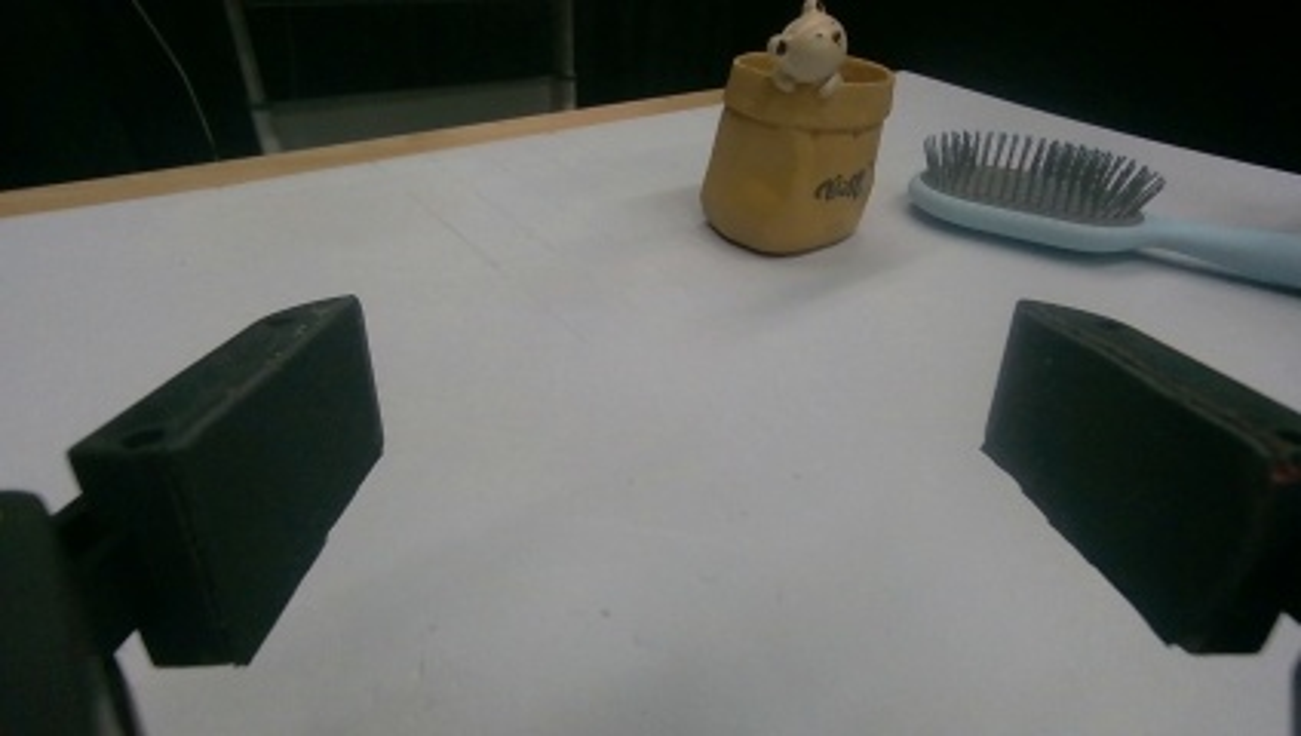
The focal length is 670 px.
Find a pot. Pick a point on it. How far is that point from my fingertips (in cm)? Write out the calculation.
Where the fingertips would meet: pixel (681, 340), depth ≈ 10.8 cm
Pot: pixel (799, 151), depth ≈ 28.8 cm
Ahead = object depth - fingertip depth = 28.8 - 10.8 = 18.0 cm
Right of the fingertips ≈ 5.9 cm
Down from the fingertips ≈ -9.0 cm
Distance = √(ahead² + right² + down²) = √(18.0² + 5.9² + (-9.0)²) = 21.0 cm
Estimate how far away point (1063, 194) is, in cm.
33.6
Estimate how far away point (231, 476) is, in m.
0.062
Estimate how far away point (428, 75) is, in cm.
163.9
